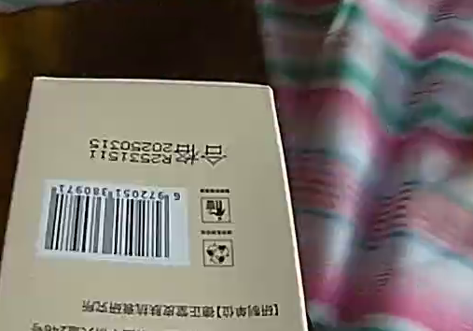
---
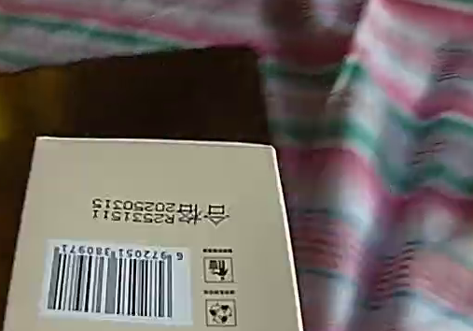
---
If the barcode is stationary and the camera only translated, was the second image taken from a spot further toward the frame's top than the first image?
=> yes
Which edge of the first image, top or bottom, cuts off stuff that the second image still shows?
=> top
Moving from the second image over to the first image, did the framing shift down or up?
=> down
